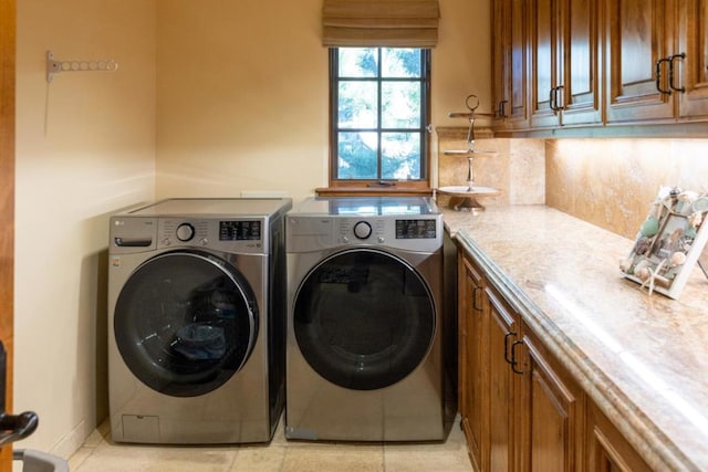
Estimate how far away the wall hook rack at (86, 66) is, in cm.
224.4
